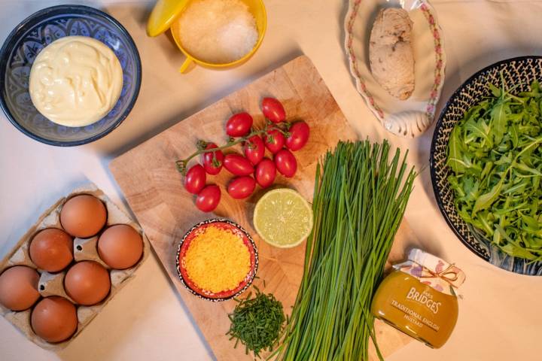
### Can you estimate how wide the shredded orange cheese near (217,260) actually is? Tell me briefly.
The width of the shredded orange cheese near (217,260) is 60mm.

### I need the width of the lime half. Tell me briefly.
The lime half measures 54mm across.

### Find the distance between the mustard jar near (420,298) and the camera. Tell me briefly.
The scene depth at the mustard jar near (420,298) is 670mm.

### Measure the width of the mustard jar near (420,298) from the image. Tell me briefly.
In reality, the mustard jar near (420,298) is 78mm wide.

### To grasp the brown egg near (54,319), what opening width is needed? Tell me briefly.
In reality, the brown egg near (54,319) is 42mm wide.

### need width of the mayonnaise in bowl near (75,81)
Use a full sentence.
The true width of the mayonnaise in bowl near (75,81) is 87mm.

